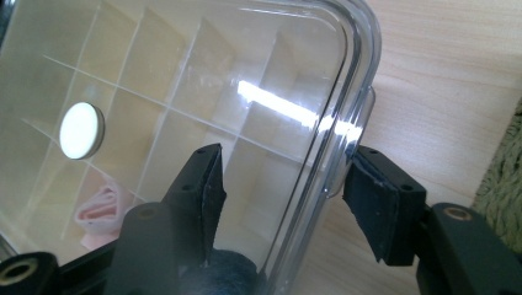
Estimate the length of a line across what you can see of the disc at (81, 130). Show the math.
Physical size ~ 3.5 cm
Opposite edges: (81, 102), (81, 159)
Size in the image = 159 - 102 = 57 px
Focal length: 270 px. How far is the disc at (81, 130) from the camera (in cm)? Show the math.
Distance = focal length * physical size / size in the image = 270 * 3.5 / 57 = 16.6 cm
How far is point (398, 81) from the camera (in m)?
0.164
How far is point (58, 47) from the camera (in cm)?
24.7
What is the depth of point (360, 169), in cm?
9.2
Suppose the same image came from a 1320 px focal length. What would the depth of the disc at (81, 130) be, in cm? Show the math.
Distance = focal length * physical size / size in the image = 1320 * 3.5 / 57 = 81.1 cm
